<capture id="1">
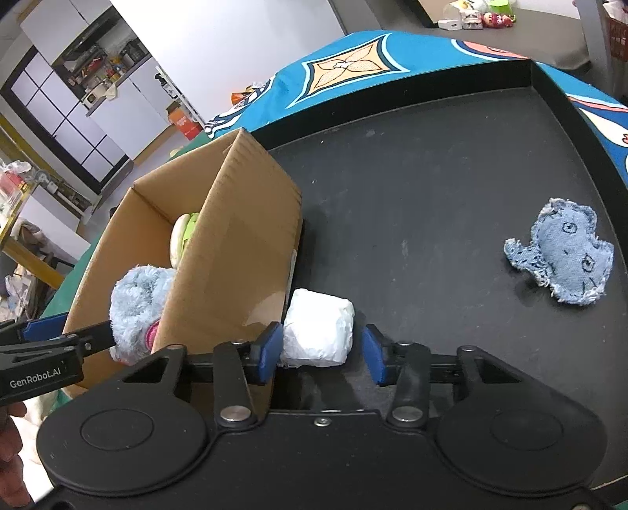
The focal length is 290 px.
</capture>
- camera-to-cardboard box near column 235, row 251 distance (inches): 6.0
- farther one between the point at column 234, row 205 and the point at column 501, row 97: point at column 501, row 97
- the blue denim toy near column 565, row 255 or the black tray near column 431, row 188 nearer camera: blue denim toy
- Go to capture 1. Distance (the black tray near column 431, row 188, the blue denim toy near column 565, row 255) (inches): 4.4
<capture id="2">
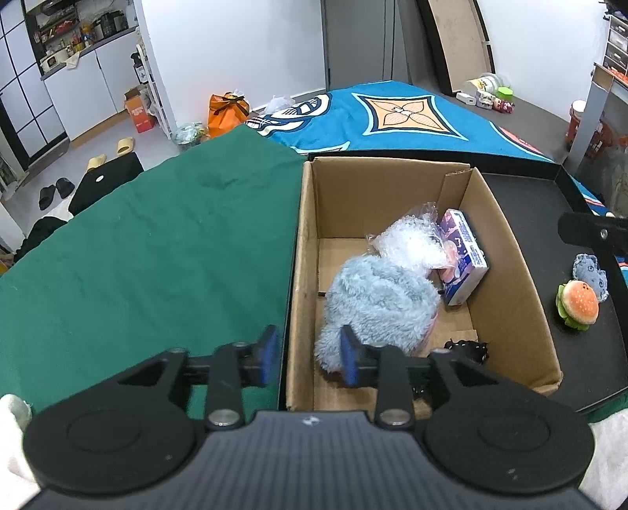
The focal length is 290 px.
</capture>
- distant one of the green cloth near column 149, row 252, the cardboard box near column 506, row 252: green cloth
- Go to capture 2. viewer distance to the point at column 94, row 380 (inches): 9.0
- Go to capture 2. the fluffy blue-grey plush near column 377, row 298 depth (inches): 6.9
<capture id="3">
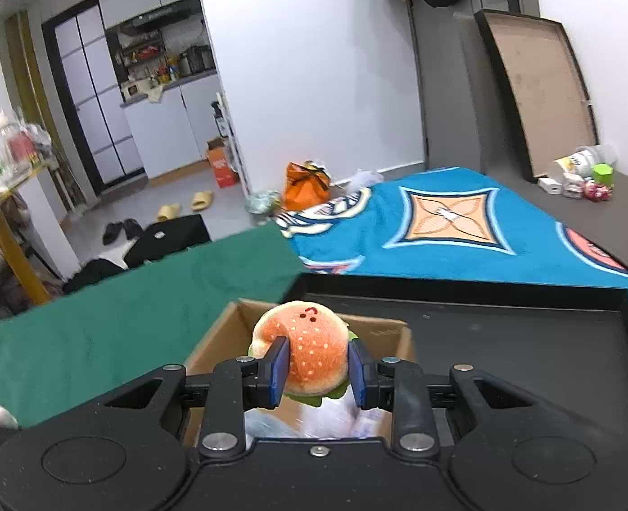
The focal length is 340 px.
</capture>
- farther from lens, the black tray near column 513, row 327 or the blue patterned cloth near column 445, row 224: blue patterned cloth
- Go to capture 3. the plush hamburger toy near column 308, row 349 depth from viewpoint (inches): 5.1
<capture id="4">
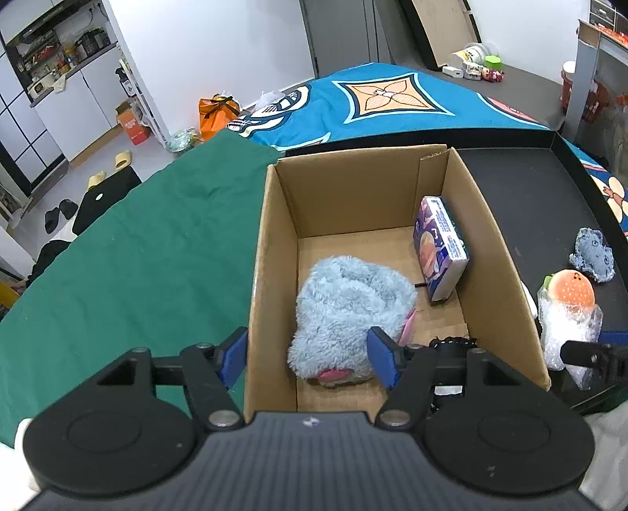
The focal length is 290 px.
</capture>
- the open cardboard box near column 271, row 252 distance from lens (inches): 7.6
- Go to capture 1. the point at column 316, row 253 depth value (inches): 8.8
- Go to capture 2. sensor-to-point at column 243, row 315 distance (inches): 10.6
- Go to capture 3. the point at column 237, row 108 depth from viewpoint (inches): 51.6
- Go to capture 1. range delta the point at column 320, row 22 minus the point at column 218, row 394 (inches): 44.0
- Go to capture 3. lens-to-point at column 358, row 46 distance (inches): 50.8
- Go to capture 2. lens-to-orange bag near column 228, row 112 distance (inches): 44.9
